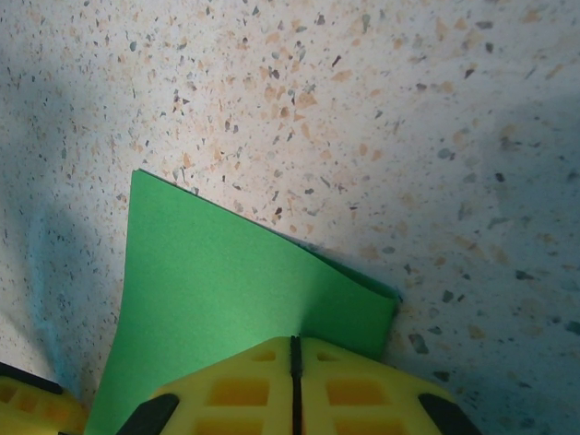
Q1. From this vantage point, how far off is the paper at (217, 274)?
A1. 10.8 cm

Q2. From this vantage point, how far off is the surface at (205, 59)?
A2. 10.1 cm

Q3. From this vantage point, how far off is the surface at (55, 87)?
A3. 14.9 cm

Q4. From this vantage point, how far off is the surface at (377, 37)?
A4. 7.4 cm

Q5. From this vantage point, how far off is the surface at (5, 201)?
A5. 19.4 cm

